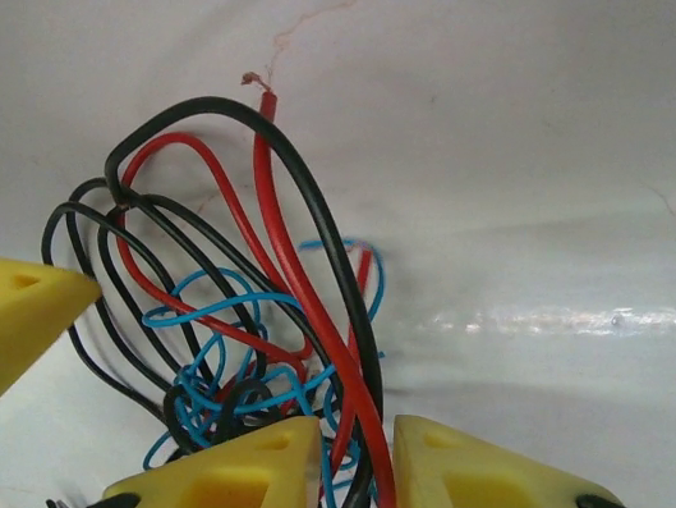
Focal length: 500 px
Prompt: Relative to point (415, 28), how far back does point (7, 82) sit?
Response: About 6.9 centimetres.

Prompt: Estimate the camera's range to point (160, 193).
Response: About 16.8 centimetres.

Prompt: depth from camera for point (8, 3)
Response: About 16.5 centimetres.

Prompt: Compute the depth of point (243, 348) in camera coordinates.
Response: About 17.7 centimetres.

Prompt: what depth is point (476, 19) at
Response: About 10.5 centimetres.

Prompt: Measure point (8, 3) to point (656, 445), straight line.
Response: About 23.1 centimetres.

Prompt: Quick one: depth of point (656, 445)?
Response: About 12.4 centimetres.

